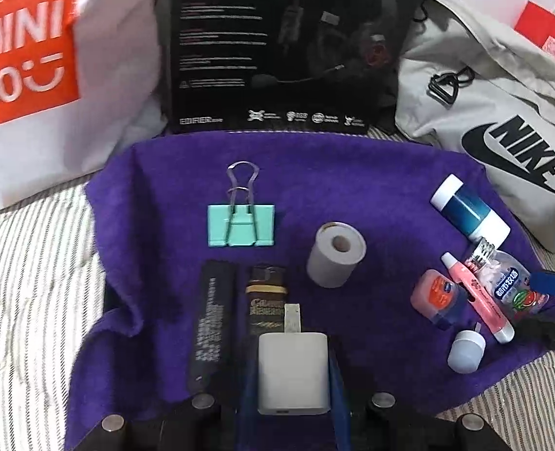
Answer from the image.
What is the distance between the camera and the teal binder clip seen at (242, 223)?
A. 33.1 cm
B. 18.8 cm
B.
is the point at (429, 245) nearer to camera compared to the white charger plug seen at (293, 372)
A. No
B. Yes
A.
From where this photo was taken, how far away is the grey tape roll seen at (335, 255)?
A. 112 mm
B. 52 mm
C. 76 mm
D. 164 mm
D.
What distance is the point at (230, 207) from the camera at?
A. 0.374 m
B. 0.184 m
B.
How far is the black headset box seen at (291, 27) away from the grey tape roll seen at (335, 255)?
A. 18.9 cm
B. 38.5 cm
A.
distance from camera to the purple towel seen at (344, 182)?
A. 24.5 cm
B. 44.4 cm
A.
